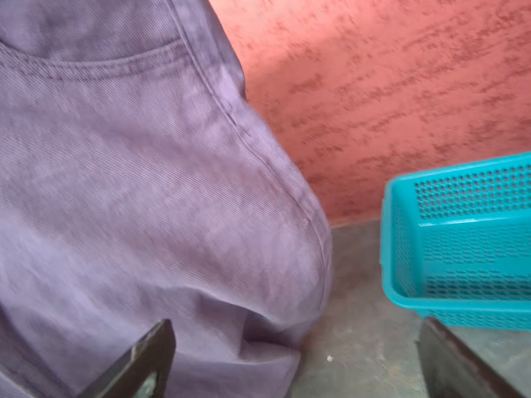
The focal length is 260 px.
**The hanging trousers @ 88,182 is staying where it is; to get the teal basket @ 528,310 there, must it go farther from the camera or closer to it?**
closer

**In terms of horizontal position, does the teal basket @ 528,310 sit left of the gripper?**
no

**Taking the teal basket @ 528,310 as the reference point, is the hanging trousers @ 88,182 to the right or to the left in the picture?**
left

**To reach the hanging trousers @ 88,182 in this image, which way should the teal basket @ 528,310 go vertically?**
up

